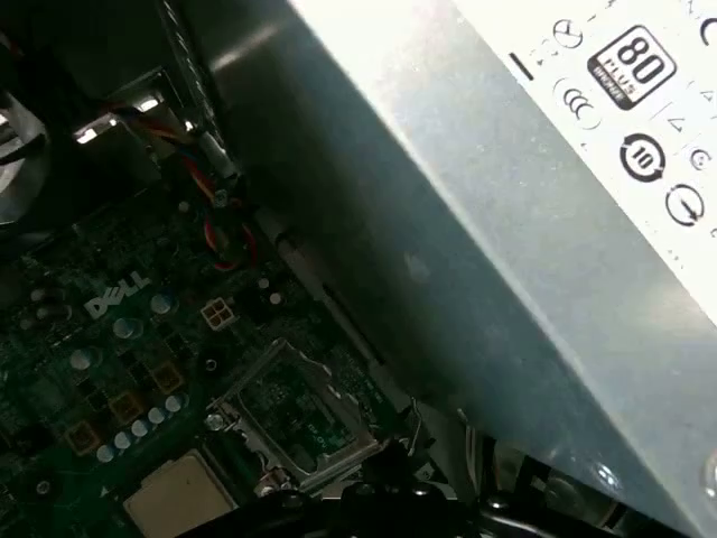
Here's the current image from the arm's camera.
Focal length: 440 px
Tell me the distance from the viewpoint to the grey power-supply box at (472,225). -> 0.054 m.
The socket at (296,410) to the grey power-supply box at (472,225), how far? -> 0.148 m.
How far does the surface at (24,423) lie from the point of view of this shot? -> 0.168 m.
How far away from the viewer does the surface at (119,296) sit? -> 0.179 m.
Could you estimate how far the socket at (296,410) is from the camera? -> 0.182 m.
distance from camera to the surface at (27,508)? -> 0.164 m.
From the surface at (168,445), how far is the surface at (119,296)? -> 0.063 m.
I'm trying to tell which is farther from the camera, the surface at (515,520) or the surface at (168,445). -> The surface at (168,445).
